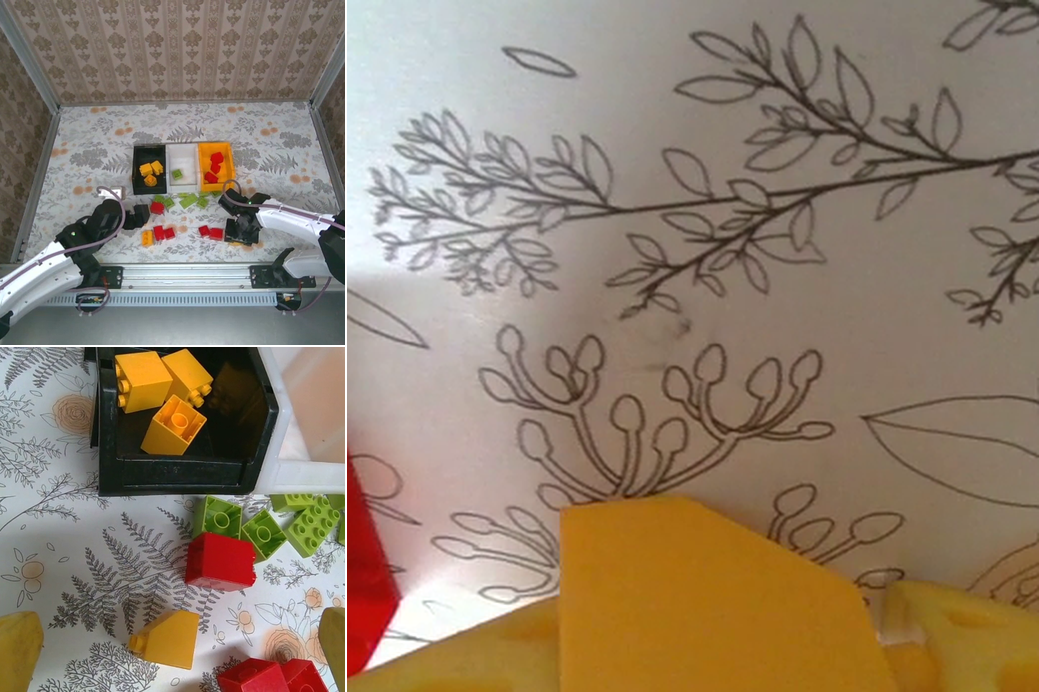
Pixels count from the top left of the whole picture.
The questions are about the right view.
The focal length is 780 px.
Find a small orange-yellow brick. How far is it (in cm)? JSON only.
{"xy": [705, 635], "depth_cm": 7.2}
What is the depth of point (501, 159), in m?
0.068
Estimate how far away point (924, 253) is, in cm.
6.9
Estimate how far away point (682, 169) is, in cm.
6.7
